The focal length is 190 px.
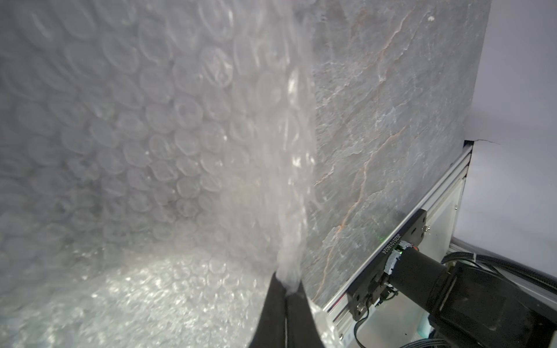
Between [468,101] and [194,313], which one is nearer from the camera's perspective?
[194,313]

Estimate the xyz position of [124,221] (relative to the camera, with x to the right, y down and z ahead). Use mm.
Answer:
(-75, 22, 94)

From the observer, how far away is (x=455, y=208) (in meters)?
0.45

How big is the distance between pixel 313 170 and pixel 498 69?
37.2cm

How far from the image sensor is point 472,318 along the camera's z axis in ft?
0.64

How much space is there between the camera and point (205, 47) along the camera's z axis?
9.1 centimetres

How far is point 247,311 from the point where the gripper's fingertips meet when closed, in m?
0.07

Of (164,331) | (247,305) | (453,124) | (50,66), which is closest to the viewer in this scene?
(50,66)

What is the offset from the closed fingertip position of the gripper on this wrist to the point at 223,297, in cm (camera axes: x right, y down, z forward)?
(-4.0, 3.1, 4.0)

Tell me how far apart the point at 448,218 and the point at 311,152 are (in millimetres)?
473

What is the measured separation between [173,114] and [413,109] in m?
0.25

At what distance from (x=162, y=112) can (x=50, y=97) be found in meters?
0.04

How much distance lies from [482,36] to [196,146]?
425 millimetres

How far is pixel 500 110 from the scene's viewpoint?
1.078ft

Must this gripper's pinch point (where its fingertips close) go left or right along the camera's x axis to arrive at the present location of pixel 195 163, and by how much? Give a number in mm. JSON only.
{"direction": "left", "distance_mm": 45}

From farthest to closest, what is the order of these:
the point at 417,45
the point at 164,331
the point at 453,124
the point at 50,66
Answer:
the point at 453,124, the point at 417,45, the point at 164,331, the point at 50,66

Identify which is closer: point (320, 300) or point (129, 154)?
point (129, 154)

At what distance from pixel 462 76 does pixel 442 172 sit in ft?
0.48

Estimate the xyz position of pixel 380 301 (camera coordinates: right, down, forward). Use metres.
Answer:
(0.172, 0.208, 0.333)

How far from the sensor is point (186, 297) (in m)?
0.12

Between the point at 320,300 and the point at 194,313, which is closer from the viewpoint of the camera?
the point at 194,313

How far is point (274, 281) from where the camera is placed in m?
0.08

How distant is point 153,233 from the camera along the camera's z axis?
0.10m

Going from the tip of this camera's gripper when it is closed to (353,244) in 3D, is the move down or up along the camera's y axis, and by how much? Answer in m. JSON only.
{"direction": "down", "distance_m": 0.029}

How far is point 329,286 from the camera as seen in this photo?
0.22m

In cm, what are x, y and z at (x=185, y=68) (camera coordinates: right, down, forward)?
(-4.3, -4.4, 8.9)

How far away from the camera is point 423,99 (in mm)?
233
